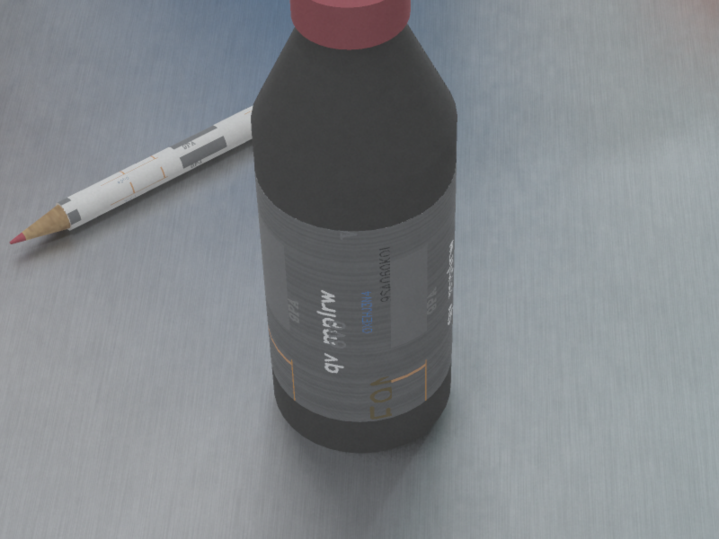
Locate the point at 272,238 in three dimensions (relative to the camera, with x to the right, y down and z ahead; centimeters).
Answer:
(-2.3, -0.8, 49.5)

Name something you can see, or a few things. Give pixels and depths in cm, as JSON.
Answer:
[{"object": "bottle", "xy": [357, 225], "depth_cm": 47.4}]

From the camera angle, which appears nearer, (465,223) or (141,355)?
(141,355)

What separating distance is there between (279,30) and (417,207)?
220mm

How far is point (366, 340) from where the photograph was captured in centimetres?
50.7

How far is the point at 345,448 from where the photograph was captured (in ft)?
1.782

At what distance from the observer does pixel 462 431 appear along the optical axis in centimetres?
54.9

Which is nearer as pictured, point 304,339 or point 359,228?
point 359,228

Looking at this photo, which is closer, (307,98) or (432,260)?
(307,98)

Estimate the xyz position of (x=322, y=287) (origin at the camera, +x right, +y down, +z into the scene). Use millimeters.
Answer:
(-10, 5, 493)

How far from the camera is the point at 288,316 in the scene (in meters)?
0.512

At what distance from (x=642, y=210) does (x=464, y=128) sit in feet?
0.235

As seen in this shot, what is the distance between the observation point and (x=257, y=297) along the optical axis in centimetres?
58.8

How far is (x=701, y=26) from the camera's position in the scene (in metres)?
0.676

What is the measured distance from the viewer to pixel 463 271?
59.4cm

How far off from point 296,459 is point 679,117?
0.649 feet

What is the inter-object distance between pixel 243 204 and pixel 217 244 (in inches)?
0.80

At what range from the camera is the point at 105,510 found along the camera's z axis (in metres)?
0.532
